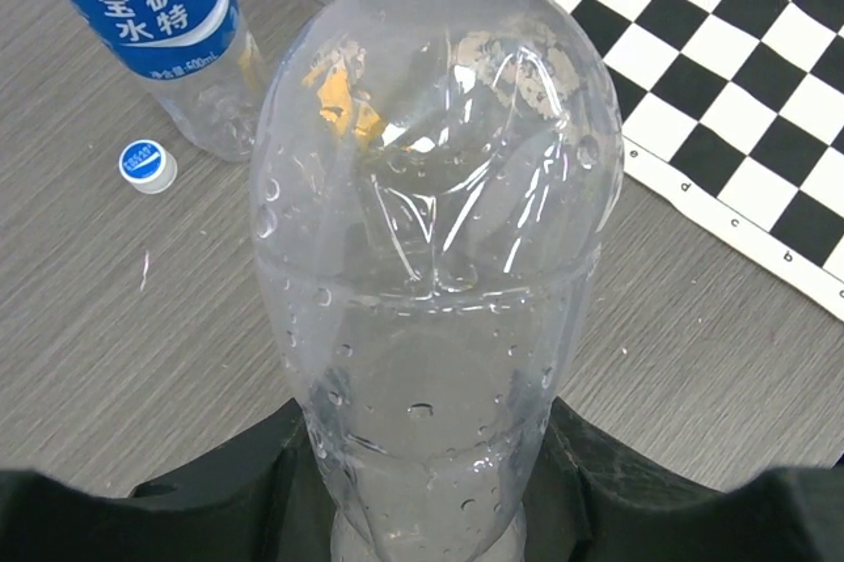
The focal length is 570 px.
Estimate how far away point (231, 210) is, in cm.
35.3
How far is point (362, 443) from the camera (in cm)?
7.9
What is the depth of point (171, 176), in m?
0.354
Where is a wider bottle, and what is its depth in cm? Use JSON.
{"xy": [180, 39], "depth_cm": 24.1}
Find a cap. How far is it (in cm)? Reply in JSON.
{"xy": [148, 164], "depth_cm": 34.4}
